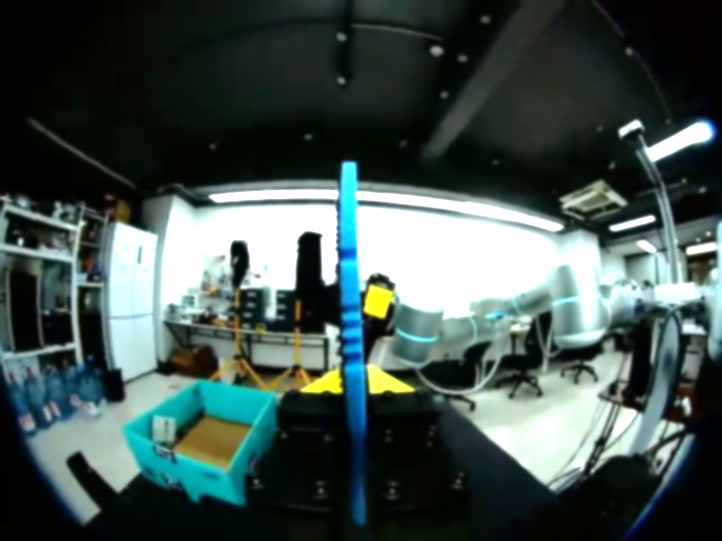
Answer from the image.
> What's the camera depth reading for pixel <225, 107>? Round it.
2.0 m
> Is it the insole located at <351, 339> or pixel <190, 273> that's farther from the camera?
pixel <190, 273>
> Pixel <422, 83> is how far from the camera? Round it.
1.8 m
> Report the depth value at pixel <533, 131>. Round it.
2.1 m
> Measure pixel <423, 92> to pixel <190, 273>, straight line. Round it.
4.0 m
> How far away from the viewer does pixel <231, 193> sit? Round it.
2.7 m
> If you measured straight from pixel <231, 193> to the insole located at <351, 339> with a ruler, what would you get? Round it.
3.4 m
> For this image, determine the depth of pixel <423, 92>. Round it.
1.9 m
